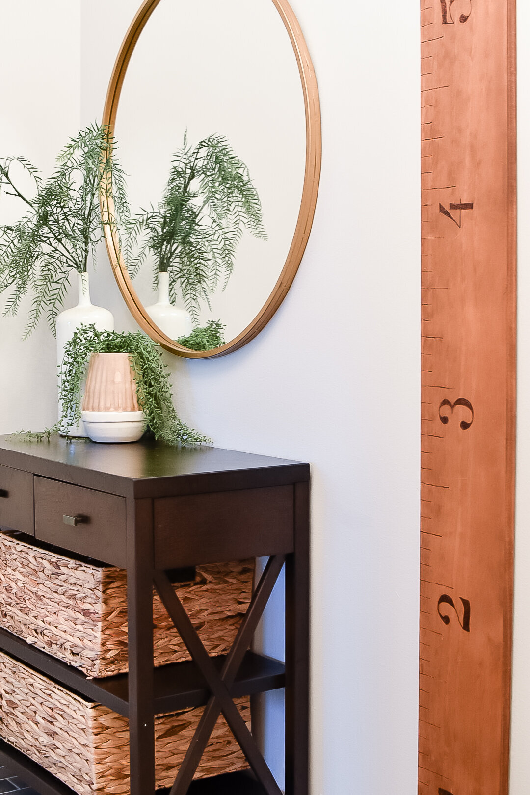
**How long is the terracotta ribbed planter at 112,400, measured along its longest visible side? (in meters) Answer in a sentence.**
The physical length of the terracotta ribbed planter at 112,400 comes to roughly 0.14 m.

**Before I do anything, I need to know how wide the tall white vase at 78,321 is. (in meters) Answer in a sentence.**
From the image, the width of the tall white vase at 78,321 is estimated at 0.10 m.

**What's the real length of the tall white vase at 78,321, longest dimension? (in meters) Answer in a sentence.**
From one end to the other, the tall white vase at 78,321 is roughly 0.27 m.

